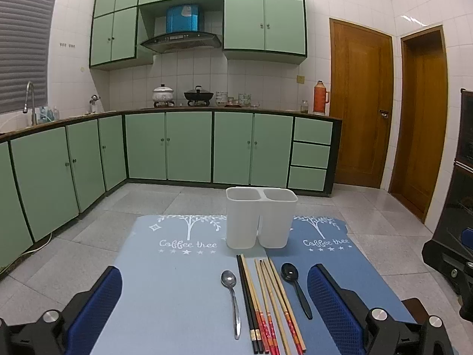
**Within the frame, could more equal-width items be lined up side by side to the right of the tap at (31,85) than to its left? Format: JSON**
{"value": "yes"}

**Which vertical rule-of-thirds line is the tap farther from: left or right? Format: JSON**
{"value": "right"}

